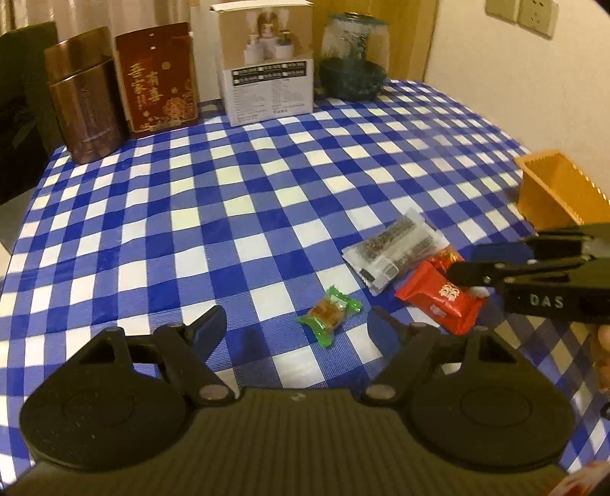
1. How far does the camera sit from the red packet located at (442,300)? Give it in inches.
Along the camera's viewing axis, the red packet located at (442,300) is 7.0 inches out.
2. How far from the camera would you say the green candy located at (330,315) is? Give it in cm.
The z-distance from the camera to the green candy located at (330,315) is 18.8 centimetres.
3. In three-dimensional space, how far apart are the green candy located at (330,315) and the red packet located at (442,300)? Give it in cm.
A straight line from the green candy located at (330,315) to the red packet located at (442,300) would be 8.1 centimetres long.
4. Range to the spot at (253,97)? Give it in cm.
Along the camera's viewing axis, the spot at (253,97) is 36.9 centimetres out.
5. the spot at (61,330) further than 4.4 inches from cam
Yes
